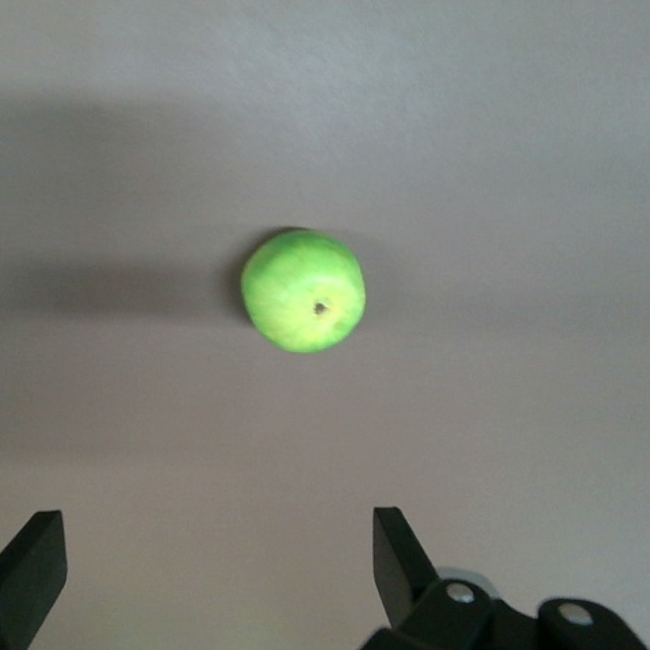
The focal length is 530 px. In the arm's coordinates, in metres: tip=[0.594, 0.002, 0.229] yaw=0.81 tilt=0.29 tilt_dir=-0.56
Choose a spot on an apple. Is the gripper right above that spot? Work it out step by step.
Apple: pixel (302, 283)
Going straight down, the gripper lands at: (215, 286)
Offset right in the image ≈ 0.053 m
Offset up in the image ≈ 0.020 m
Image right, in the arm's axes = (cos(yaw), sin(yaw)) = (cos(0.81), sin(0.81)) = (0.689, 0.724)
Image up, in the arm's axes = (-sin(yaw), cos(yaw)) = (-0.724, 0.689)
Move = offset right × image right + offset up × image up = 0.053 × (0.689, 0.724) + 0.020 × (-0.724, 0.689) = (0.022, 0.052) m
Target = tip + move = (0.594, 0.002) + (0.022, 0.052) = (0.616, 0.054) m
Length of the move = √(0.022² + 0.052²) = 0.056 m
Lined up (within 0.02 m)? 0.056 ≥ 0.02, so no
